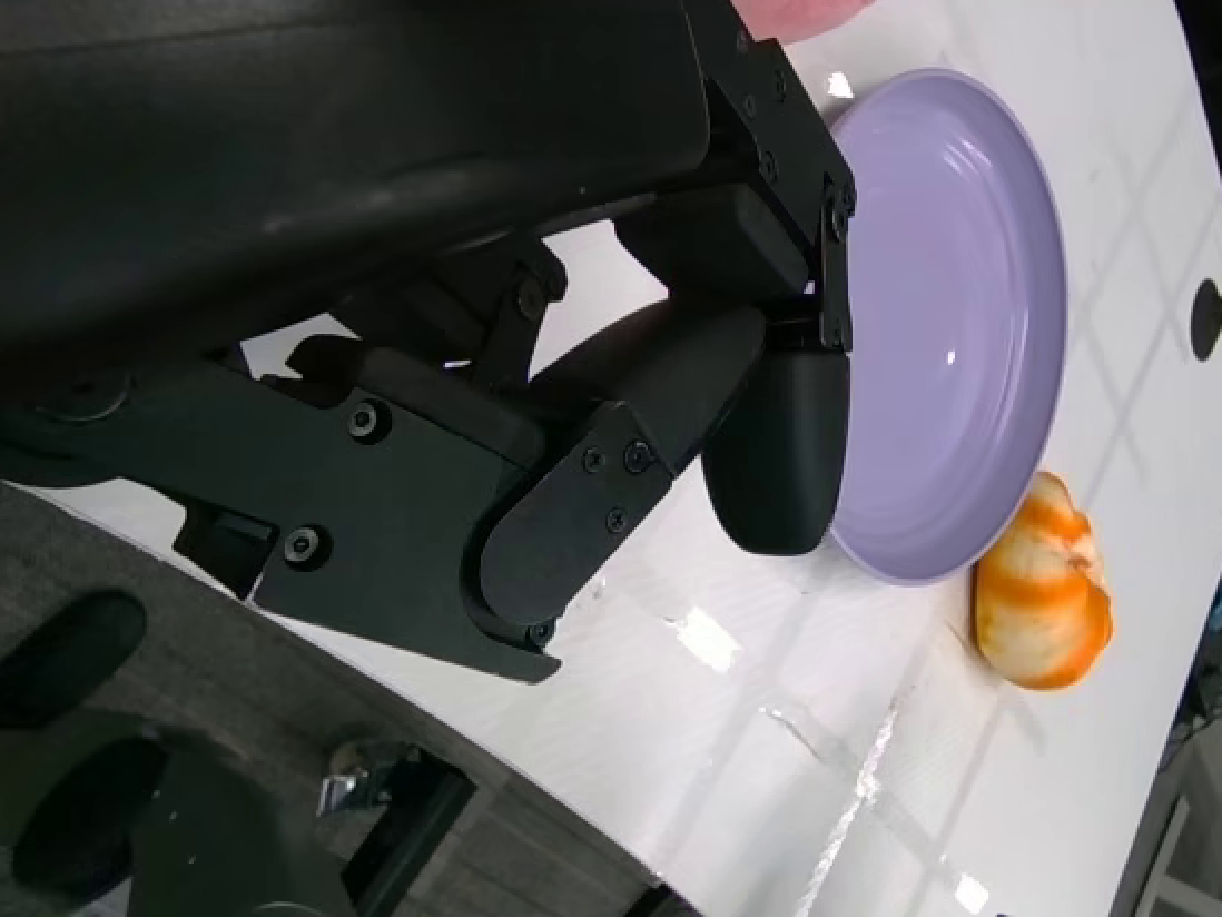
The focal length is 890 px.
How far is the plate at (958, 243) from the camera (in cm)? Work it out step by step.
Physical span ≈ 20.1 cm
Opposite edges: (948, 573), (951, 72)
Span in the image = √((951 - 948)² + (573 - 72)²) = 501 px
Depth = focal length · physical span / span in the image = 890 · 20.1 / 501 = 35.7 cm
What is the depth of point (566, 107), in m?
0.076
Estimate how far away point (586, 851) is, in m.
1.202
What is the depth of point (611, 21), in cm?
8.0
